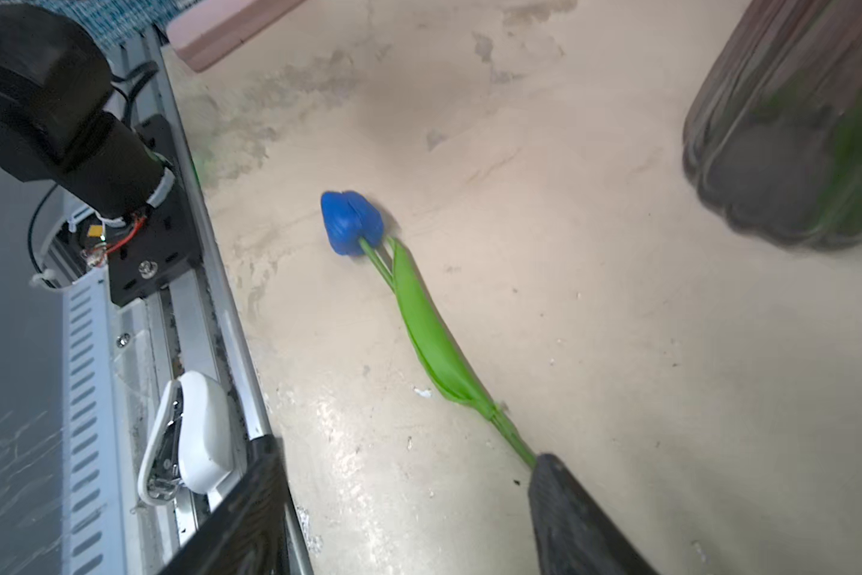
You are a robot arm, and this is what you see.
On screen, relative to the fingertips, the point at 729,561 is lower.
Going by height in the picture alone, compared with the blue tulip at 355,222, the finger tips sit lower.
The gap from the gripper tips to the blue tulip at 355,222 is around 167 mm.
